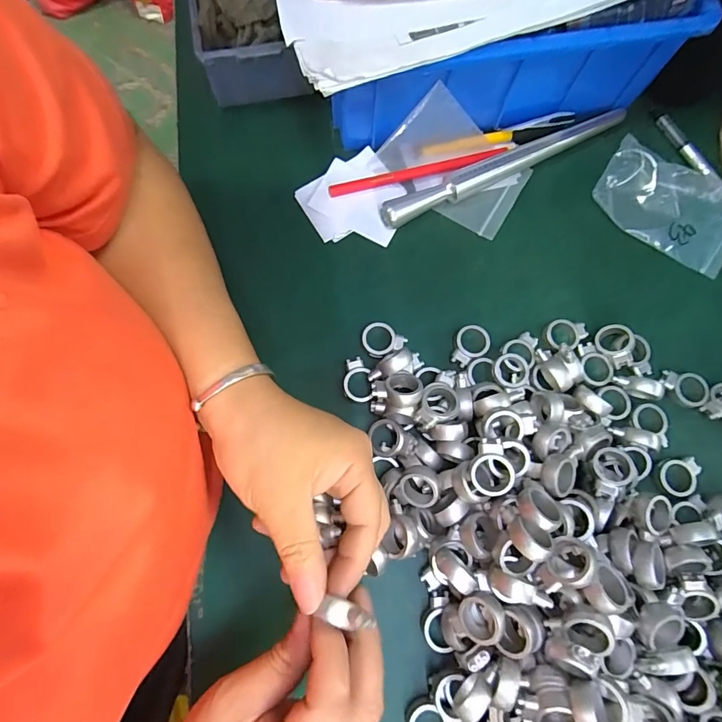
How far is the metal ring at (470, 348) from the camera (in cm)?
31.6
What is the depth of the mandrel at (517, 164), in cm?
34.7
